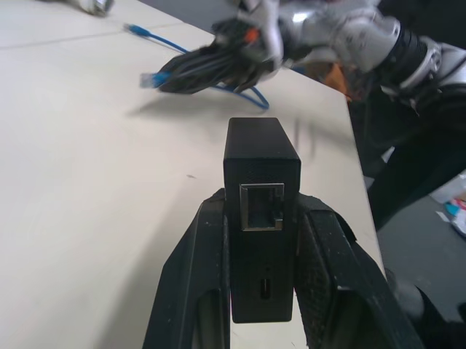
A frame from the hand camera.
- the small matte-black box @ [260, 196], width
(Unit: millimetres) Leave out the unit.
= 18
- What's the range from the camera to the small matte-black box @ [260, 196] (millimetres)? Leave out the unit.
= 76
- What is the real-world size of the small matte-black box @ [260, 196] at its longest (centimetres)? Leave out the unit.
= 7.3
